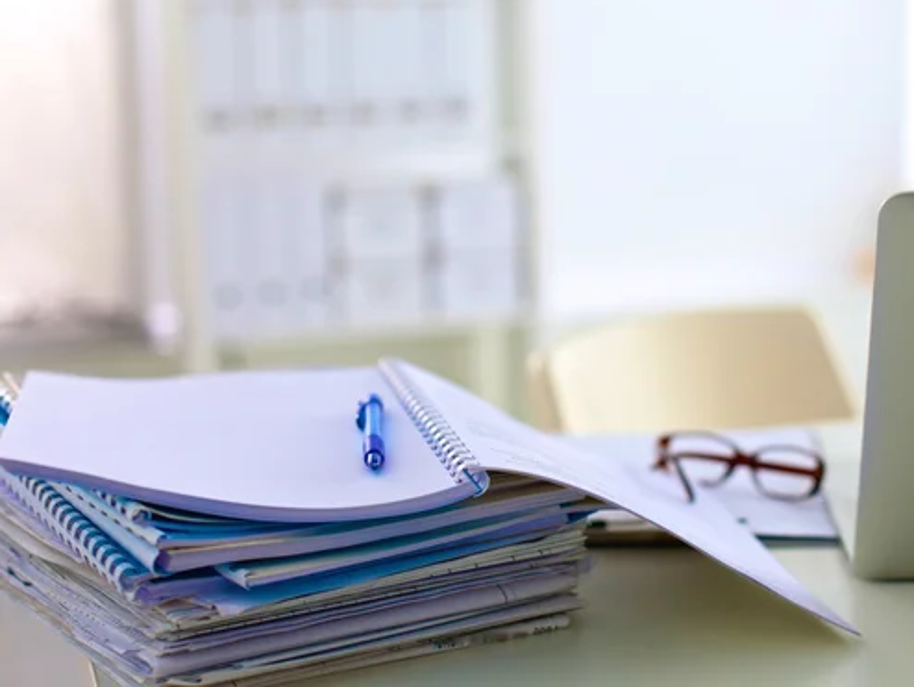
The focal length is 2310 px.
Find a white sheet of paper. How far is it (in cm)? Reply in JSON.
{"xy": [615, 489], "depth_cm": 140.6}
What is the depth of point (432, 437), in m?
1.38
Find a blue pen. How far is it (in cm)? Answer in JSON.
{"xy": [372, 432], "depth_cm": 137.1}
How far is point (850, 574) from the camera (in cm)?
148.4
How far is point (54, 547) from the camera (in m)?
1.35
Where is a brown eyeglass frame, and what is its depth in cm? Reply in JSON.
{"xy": [737, 463], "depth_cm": 167.1}
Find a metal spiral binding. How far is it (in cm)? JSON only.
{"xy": [435, 428], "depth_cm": 138.3}
